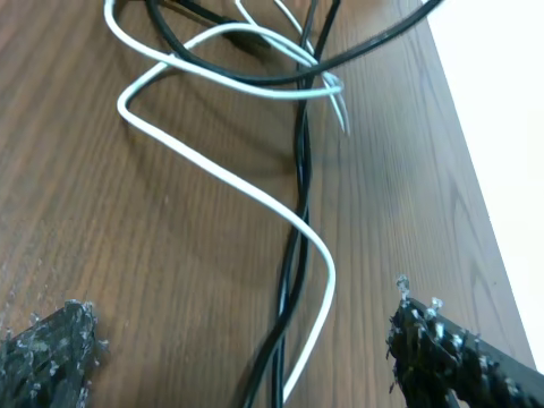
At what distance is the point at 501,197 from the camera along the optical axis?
483mm

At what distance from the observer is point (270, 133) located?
0.212m

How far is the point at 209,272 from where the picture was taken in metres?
0.149

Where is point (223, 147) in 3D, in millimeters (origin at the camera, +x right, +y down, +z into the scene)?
(-24, -28, 180)

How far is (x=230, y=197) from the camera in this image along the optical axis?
0.172m

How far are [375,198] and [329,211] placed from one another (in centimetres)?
6.5

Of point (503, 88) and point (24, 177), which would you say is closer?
point (24, 177)

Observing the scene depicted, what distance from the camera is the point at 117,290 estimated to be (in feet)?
0.390

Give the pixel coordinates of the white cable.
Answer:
(214, 170)

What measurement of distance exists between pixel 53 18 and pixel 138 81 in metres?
0.039

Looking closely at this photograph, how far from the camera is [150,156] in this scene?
14.7 centimetres

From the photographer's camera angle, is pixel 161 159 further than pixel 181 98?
No

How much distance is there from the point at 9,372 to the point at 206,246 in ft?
0.310

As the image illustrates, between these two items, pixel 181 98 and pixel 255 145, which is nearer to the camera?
pixel 181 98

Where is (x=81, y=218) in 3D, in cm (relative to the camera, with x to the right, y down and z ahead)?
(-6.4, 0.5, 11.8)

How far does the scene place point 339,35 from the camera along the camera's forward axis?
0.342 meters

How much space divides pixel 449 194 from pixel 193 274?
13.32 inches

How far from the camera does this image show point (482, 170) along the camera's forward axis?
1.677 feet
